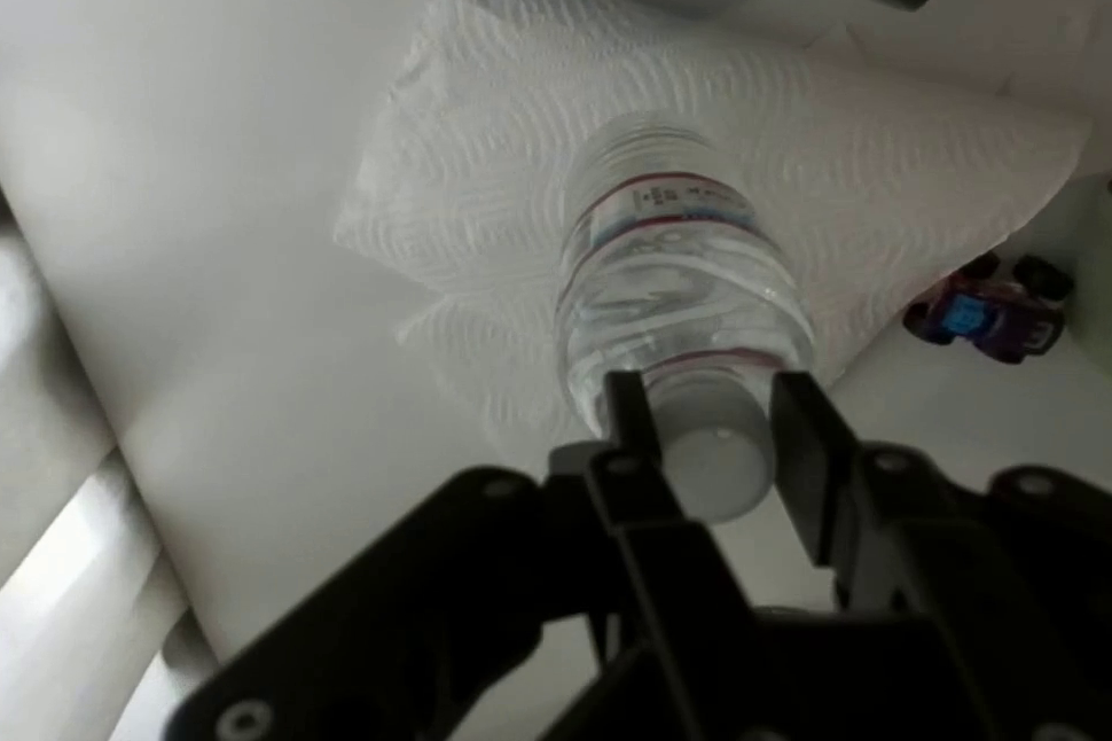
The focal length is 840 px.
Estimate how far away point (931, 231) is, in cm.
39.7
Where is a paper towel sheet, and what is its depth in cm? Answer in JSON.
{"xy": [901, 169], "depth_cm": 38.8}
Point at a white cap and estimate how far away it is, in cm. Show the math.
Position in the image: (713, 429)
Endpoints: (701, 372), (729, 520)
Size in pixels = sqrt((729 - 701)^2 + (520 - 372)^2) = 151 px
Physical size ≈ 2.9 cm
Distance from the camera = focal length * physical size / size in pixels = 840 * 2.9 / 151 = 16.1 cm
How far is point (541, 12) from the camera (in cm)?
37.8
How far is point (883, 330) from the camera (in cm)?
44.6
